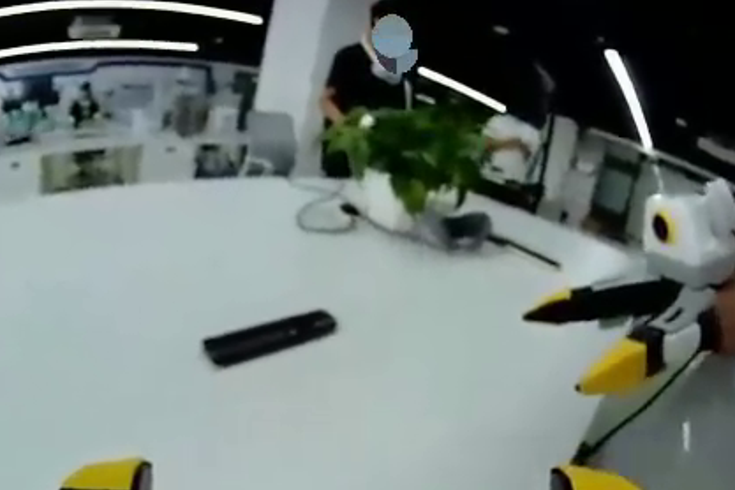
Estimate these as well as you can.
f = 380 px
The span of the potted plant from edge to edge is 281 mm.
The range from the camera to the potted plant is 713 mm.
